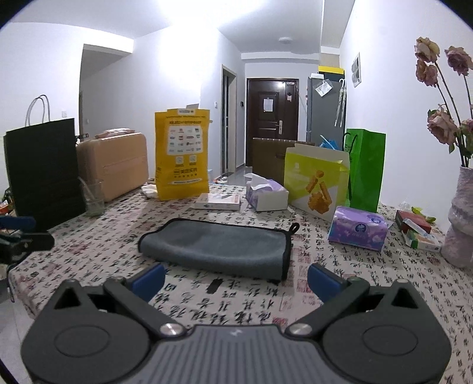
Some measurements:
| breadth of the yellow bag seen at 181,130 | 0.175 metres |
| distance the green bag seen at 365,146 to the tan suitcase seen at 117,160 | 0.812 metres |
